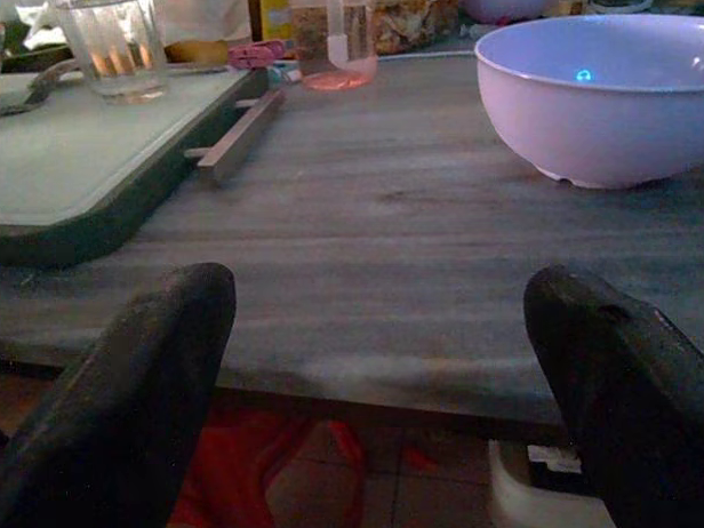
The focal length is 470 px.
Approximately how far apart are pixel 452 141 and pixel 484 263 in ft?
0.41

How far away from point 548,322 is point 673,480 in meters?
0.04

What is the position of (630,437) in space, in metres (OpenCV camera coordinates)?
(0.041, 0.025, 0.067)

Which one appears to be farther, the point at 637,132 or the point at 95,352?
the point at 637,132

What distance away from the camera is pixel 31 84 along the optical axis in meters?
0.41

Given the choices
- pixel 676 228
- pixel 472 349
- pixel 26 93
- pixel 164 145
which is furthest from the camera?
pixel 26 93

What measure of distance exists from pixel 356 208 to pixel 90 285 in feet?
0.41

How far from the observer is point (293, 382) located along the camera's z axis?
0.16 metres

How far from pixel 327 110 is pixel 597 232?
0.732 feet

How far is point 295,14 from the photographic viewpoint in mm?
385

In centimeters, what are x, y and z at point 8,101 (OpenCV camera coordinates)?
(-29.0, -13.8, 38.9)

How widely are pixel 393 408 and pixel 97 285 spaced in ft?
0.46

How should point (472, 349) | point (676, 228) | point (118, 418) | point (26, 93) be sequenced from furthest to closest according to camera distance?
point (26, 93) → point (676, 228) → point (472, 349) → point (118, 418)

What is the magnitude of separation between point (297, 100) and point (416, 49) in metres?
0.19

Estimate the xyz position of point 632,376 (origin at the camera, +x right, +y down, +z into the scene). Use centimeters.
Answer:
(4.0, 1.6, 6.6)

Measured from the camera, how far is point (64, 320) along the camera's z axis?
0.19 meters

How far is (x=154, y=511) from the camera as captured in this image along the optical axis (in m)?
0.07

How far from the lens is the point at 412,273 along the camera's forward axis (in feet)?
0.63

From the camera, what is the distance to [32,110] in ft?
1.21

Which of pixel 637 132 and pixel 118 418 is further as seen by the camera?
pixel 637 132

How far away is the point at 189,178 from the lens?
275 millimetres

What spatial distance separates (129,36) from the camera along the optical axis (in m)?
0.35
